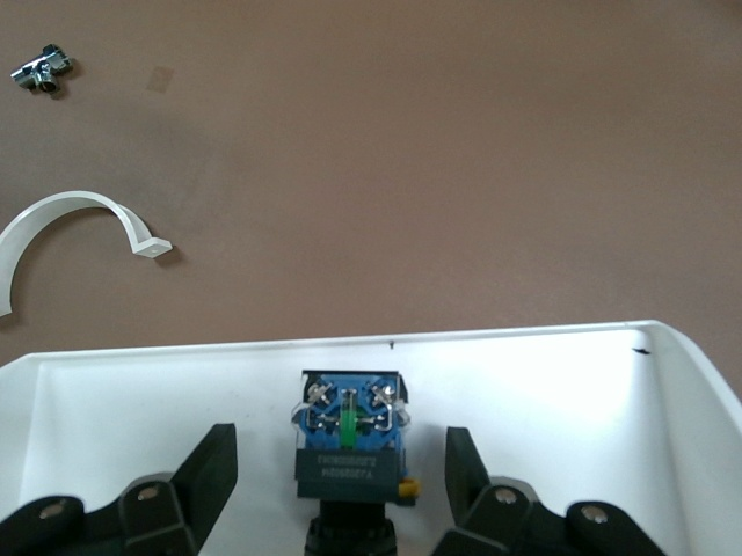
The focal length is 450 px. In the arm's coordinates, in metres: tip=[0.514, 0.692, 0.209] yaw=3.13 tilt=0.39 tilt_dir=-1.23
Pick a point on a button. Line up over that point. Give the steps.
Button: at (348, 439)
Going straight down, the gripper lands at: (344, 443)
Offset right in the picture: about 0.005 m
Offset up in the picture: about 0.003 m
Picture right, in the arm's axes = (cos(yaw), sin(yaw)) = (cos(3.13), sin(3.13)) = (-1.000, 0.012)
Picture up, in the arm's axes = (-sin(yaw), cos(yaw)) = (-0.012, -1.000)
Move = offset right * picture right + offset up * picture up = 0.005 * (-1.000, 0.012) + 0.003 * (-0.012, -1.000) = (-0.005, -0.003) m
Goal = tip + move = (0.514, 0.692) + (-0.005, -0.003) = (0.509, 0.689) m
Distance to move = sqrt((-0.005)^2 + (-0.003)^2) = 0.006 m
Lined up to begin with (within 0.02 m)? 0.006 < 0.02, so yes
